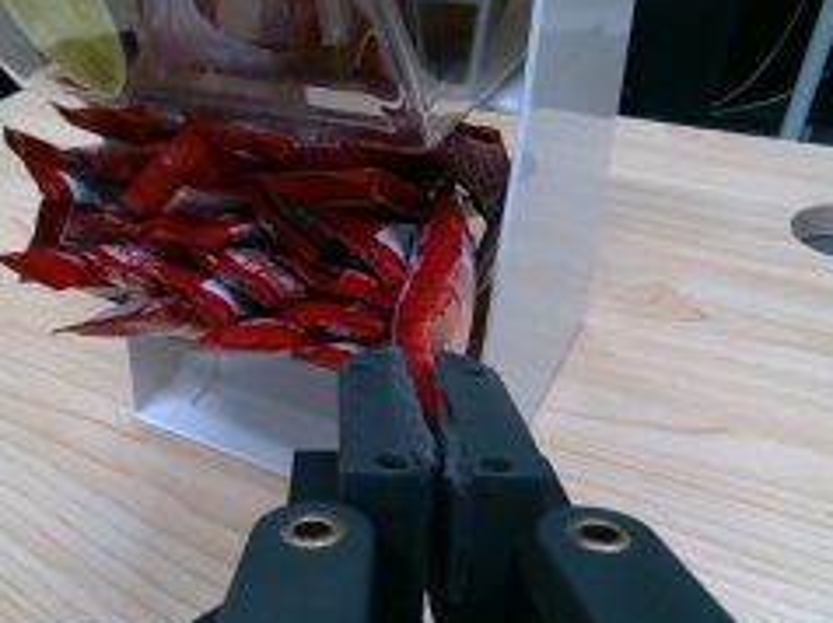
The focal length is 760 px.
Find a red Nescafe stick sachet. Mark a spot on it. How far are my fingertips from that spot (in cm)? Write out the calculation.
Where the fingertips would meet: pixel (408, 446), depth ≈ 11.2 cm
Red Nescafe stick sachet: pixel (264, 236), depth ≈ 19.9 cm
Ahead = object depth − fingertip depth = 19.9 − 11.2 = 8.7 cm
Right of the fingertips ≈ -3.1 cm
Down from the fingertips ≈ -4.9 cm
Distance = √(ahead² + right² + down²) = √(8.7² + (-3.1)² + (-4.9)²) = 10.5 cm
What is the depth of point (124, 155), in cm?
18.6
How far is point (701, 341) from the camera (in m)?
0.300
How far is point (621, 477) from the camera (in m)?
0.254
